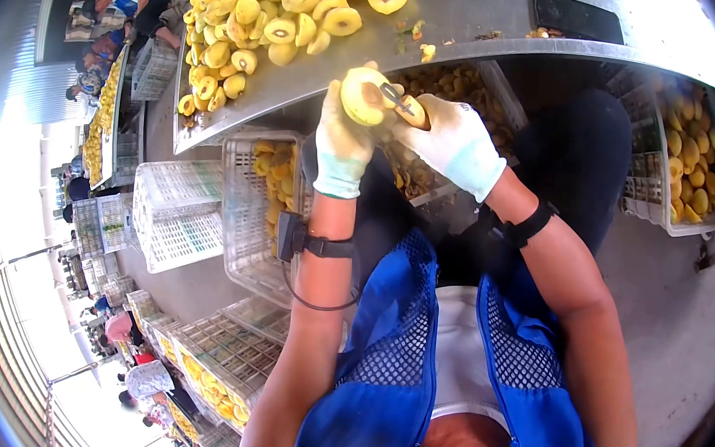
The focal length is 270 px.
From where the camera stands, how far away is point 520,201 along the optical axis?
244 mm

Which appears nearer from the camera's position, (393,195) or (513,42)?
(513,42)

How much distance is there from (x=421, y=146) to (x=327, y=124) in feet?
0.37

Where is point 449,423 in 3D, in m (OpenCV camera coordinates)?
(0.075, 0.164, 0.162)

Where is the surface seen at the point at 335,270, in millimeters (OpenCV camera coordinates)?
(-32, 67, 382)

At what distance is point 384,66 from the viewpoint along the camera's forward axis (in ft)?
1.27

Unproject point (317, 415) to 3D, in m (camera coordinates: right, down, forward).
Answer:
(-0.036, 0.174, 0.193)

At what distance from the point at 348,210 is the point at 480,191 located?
0.17m

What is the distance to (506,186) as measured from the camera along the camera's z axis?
0.806ft

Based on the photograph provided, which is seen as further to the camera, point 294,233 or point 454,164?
point 294,233

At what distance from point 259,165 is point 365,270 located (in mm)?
650

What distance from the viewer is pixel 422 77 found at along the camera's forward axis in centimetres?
65.4

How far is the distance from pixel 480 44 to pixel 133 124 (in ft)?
9.94

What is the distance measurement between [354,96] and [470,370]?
31.6 cm

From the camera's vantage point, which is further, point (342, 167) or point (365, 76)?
point (342, 167)

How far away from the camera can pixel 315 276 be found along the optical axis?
37.1 centimetres

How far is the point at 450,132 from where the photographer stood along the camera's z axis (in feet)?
0.82

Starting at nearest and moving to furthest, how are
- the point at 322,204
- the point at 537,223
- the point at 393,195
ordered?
the point at 537,223 → the point at 322,204 → the point at 393,195

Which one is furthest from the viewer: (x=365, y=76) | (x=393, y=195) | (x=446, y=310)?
(x=393, y=195)

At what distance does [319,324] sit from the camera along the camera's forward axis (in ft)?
1.15

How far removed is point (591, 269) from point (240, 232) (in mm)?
1013

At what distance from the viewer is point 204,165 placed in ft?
3.40

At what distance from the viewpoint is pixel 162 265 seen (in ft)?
2.88
